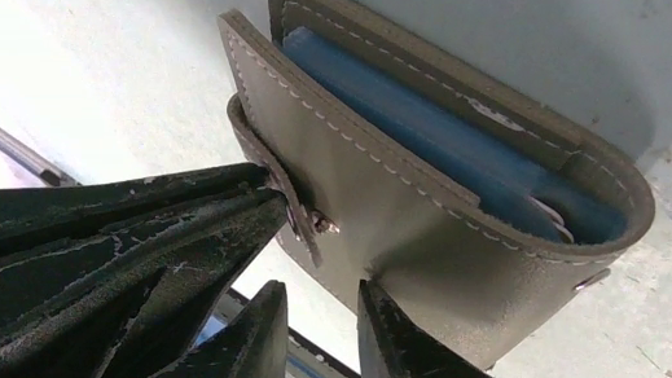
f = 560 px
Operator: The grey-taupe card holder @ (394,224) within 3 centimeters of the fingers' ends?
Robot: no
